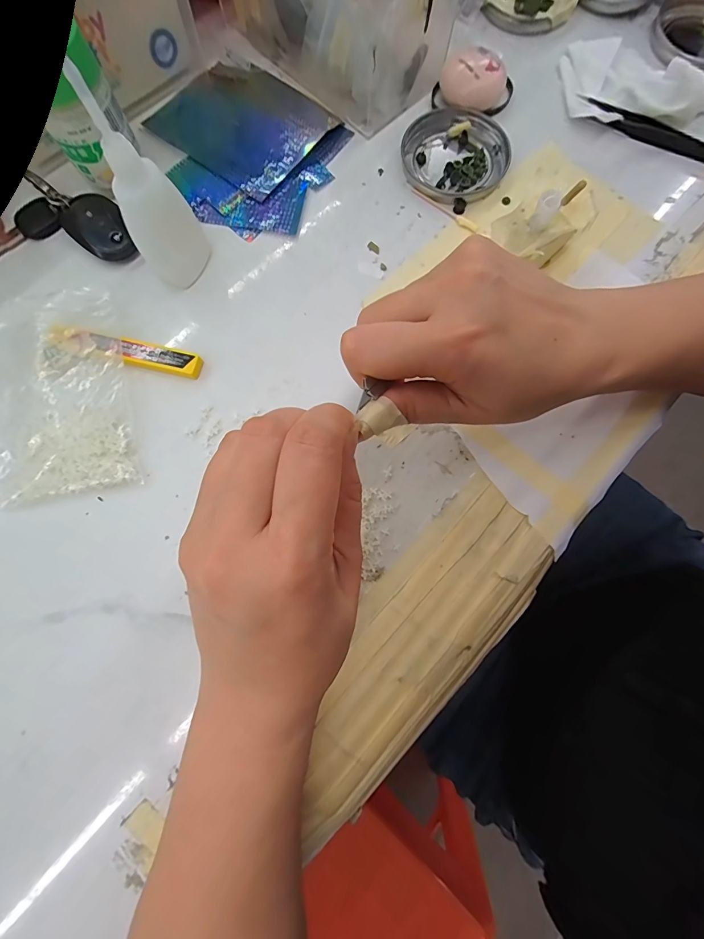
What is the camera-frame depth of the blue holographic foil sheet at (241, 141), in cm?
28.5
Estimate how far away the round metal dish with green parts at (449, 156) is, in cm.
27.6
